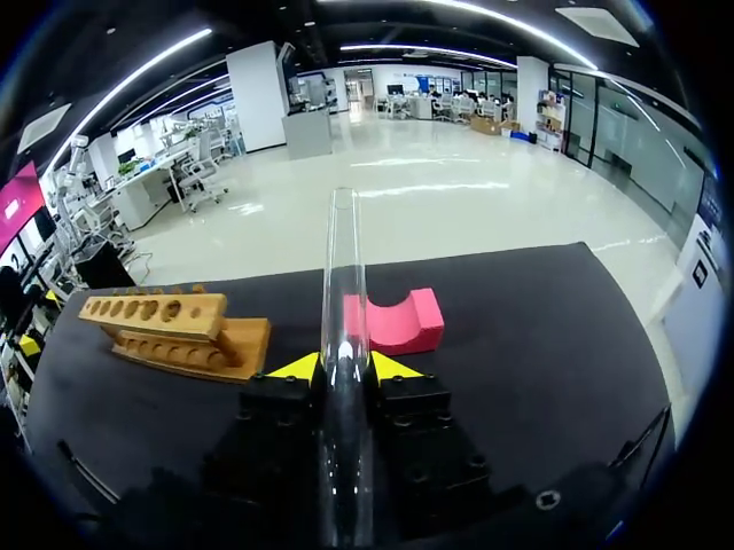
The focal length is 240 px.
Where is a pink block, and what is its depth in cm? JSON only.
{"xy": [401, 324], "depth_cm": 19.5}
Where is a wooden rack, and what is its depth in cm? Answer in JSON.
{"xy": [173, 327], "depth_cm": 13.2}
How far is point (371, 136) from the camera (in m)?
4.074
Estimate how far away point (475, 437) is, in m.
0.132
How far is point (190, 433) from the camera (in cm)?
14.1
